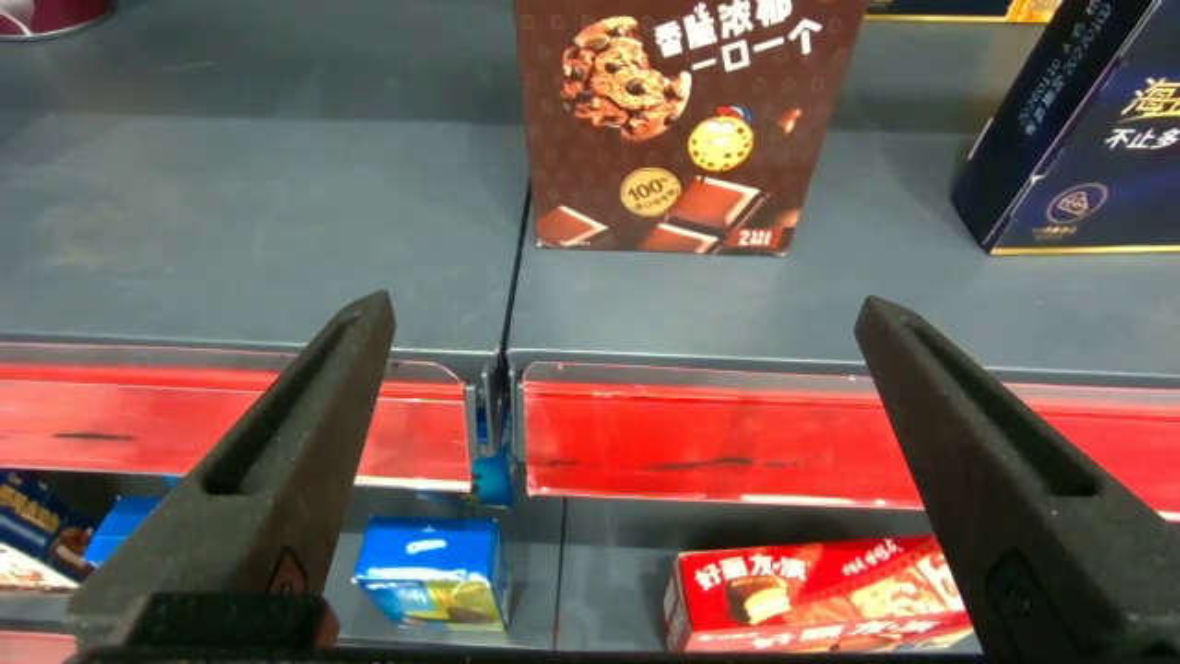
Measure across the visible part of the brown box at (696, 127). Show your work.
Real size ~ 9.1 cm
Edge pixels: (528, 127), (825, 127)
Size in pixels = 825 - 528 = 297 px
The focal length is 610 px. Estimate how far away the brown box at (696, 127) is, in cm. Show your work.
Depth = focal length * real size / size in pixels = 610 * 9.1 / 297 = 18.7 cm
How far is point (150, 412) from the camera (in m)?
0.204
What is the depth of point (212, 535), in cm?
6.6
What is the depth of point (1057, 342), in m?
0.194
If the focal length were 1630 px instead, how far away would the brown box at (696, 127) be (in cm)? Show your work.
Depth = focal length * real size / size in pixels = 1630 * 9.1 / 297 = 49.9 cm
